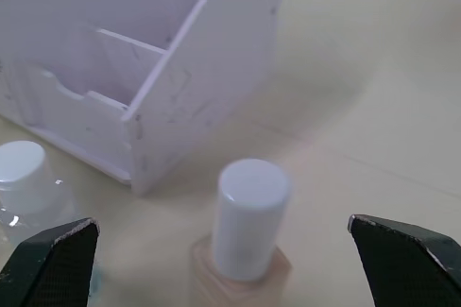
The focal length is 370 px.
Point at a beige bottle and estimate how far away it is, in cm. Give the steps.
Pixel: (241, 271)
Endpoints: (191, 255), (286, 259)
Apparent span = sqrt((286 - 191)^2 + (259 - 255)^2) = 95 px
Actual span ≈ 4.0 cm
Depth = focal length * actual span / apparent span = 370 * 4.0 / 95 = 15.6 cm
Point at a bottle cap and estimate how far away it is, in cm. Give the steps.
Pixel: (255, 188)
Endpoints: (217, 216), (279, 224)
Apparent span = sqrt((279 - 217)^2 + (224 - 216)^2) = 63 px
Actual span ≈ 2.2 cm
Depth = focal length * actual span / apparent span = 370 * 2.2 / 63 = 12.9 cm
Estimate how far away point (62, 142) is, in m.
0.28
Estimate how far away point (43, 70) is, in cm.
24.7
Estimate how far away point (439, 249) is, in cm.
7.1
